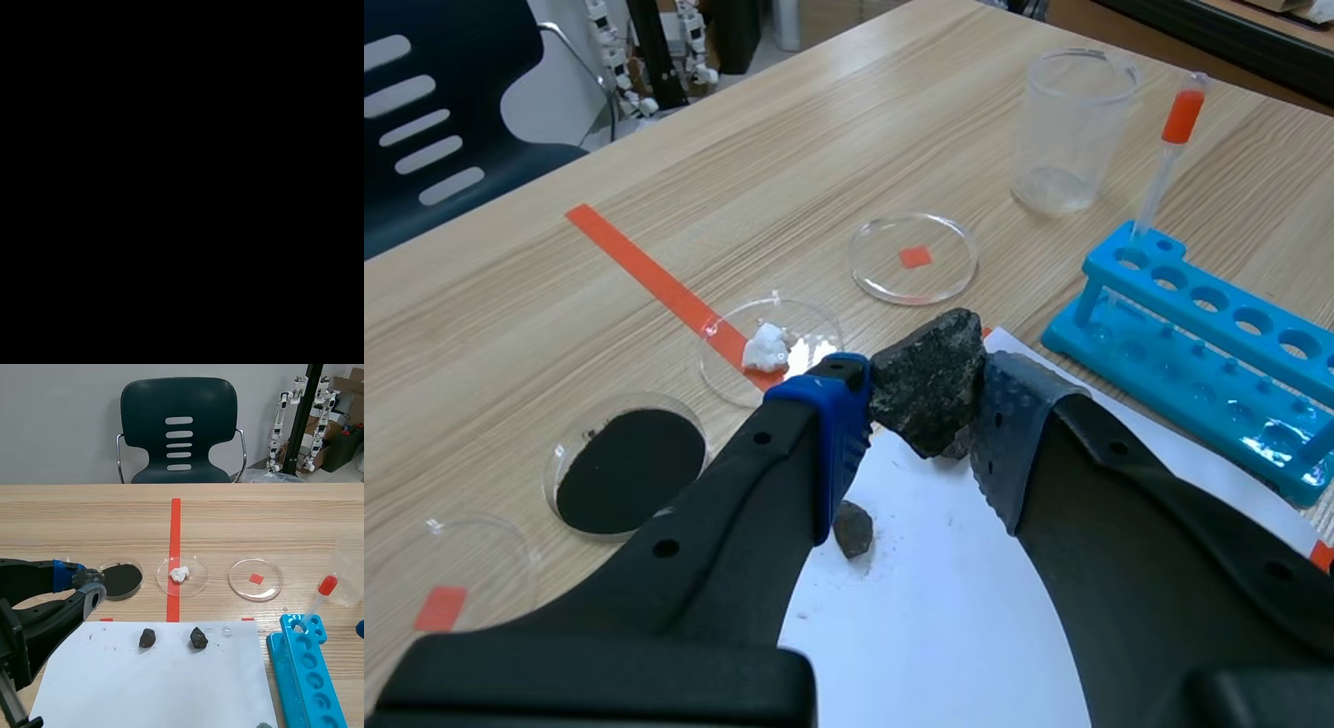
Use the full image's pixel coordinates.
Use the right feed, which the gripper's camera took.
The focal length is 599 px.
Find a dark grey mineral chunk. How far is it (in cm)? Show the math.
Pixel: (929, 372)
Edge pixels: (871, 381), (980, 383)
Apparent size = sqrt((980 - 871)**2 + (383 - 381)**2) = 109 px
Real size ~ 2.4 cm
Distance = focal length * real size / apparent size = 599 * 2.4 / 109 = 13.2 cm
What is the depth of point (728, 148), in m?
0.524
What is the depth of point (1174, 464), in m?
0.320
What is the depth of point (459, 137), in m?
0.955
